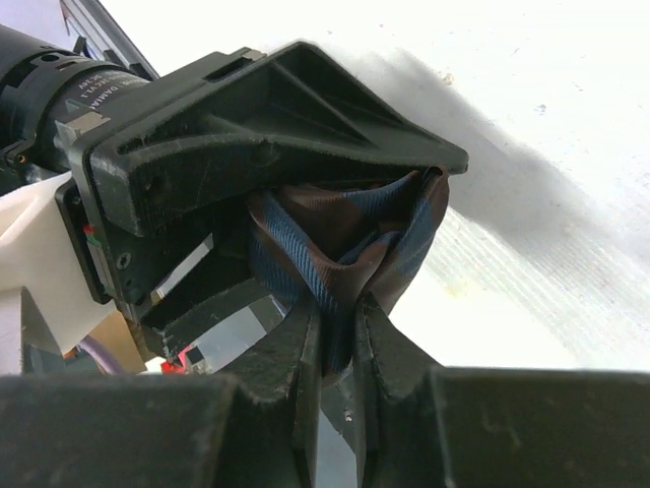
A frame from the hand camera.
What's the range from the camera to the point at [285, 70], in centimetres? The point at [285, 70] sits about 15.6 centimetres away.
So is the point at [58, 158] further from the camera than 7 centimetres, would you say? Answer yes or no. yes
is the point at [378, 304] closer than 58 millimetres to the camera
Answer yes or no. no
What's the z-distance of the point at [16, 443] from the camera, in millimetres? Close to 31 millimetres.
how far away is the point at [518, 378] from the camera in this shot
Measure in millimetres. About 33 millimetres from the camera.
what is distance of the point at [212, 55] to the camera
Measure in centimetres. Depth: 16.4 centimetres.
